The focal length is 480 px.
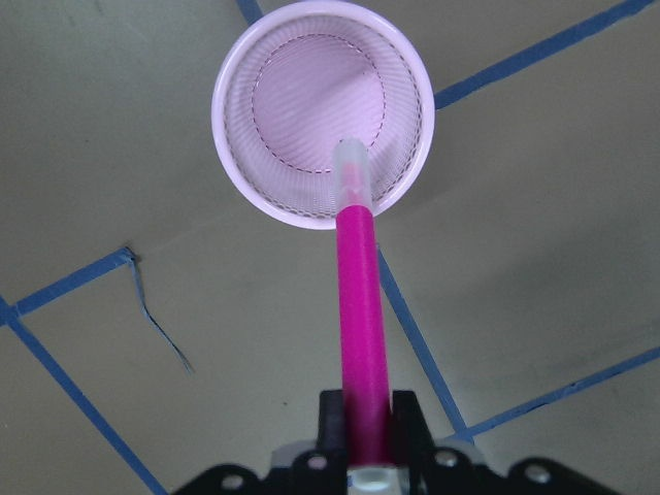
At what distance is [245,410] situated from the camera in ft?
1.18

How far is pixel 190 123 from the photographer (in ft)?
0.93

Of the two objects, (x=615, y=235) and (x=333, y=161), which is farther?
(x=615, y=235)

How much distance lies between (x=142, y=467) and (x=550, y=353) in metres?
0.32

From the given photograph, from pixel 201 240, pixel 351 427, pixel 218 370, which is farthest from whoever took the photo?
pixel 218 370

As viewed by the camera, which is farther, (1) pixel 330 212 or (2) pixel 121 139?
(2) pixel 121 139

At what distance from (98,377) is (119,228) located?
11.7cm

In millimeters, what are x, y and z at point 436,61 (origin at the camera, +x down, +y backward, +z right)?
(-108, -278, 61)

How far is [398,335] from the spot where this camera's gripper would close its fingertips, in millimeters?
186

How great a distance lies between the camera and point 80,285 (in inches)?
12.48

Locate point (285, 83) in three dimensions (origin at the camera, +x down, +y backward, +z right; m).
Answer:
(-0.094, -0.274, -0.027)

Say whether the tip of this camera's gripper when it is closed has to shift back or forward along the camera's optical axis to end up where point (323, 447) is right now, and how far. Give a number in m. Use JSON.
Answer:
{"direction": "back", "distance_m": 0.039}

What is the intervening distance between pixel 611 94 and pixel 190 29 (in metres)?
0.25

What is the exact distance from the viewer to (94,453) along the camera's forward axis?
366 millimetres

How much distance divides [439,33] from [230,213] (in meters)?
0.16

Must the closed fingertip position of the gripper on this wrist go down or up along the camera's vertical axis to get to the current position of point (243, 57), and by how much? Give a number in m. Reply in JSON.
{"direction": "up", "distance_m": 0.131}

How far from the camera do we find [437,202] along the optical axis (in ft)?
1.01

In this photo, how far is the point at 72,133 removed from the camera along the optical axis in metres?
0.28

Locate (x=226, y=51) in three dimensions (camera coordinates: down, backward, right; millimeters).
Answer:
(-111, -270, -60)

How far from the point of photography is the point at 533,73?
0.931 feet

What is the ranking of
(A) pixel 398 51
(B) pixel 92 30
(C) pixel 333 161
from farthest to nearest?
1. (B) pixel 92 30
2. (C) pixel 333 161
3. (A) pixel 398 51

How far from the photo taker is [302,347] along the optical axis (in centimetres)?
34.2

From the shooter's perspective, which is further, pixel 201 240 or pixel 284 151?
pixel 201 240

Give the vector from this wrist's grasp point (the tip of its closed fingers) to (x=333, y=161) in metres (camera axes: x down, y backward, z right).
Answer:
(-0.096, -0.055, -0.011)

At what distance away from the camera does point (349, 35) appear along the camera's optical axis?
240 millimetres

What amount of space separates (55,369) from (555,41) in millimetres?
390

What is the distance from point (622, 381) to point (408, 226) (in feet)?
0.71
